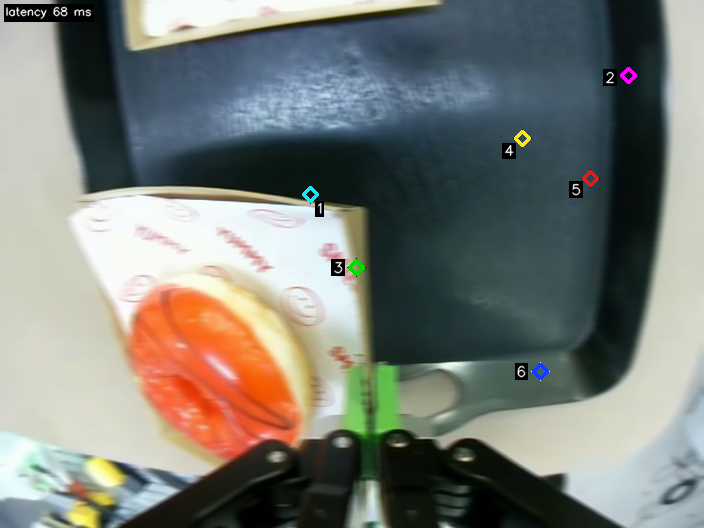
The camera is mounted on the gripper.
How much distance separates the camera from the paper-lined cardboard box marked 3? 140 mm.
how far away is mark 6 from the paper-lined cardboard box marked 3 153 mm.
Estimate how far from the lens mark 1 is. 207 mm.
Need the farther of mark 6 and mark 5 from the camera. Mark 6.
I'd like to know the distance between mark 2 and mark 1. 167 mm.
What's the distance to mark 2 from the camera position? 157 mm.
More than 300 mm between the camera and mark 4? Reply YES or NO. NO.
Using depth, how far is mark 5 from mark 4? 42 mm.
